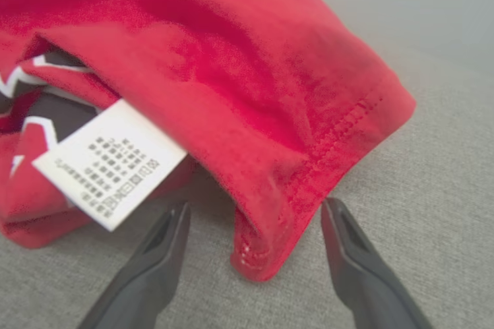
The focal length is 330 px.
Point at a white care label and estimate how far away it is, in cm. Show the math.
Pixel: (112, 170)
Endpoints: (70, 201), (148, 118)
Size in the image = √((148 − 70)² + (201 − 118)²) = 114 px
True size ≈ 3.0 cm
Depth = focal length × true size / size in the image = 330 × 3.0 / 114 = 8.7 cm
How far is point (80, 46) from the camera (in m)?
0.095
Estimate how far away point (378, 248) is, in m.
0.135
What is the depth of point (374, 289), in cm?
7.1
